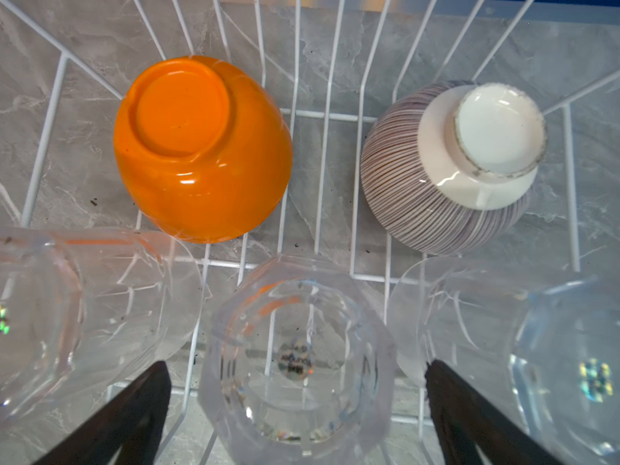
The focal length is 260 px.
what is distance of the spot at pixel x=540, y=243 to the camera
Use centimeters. About 21.9 cm.
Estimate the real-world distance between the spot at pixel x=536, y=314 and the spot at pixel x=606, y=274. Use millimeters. About 195 mm.
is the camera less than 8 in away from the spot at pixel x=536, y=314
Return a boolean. True
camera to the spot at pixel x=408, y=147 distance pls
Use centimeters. About 15.1 cm.
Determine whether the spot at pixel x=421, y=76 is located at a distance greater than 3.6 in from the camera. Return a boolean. True
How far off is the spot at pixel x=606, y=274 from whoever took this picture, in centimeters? About 21.8 cm.
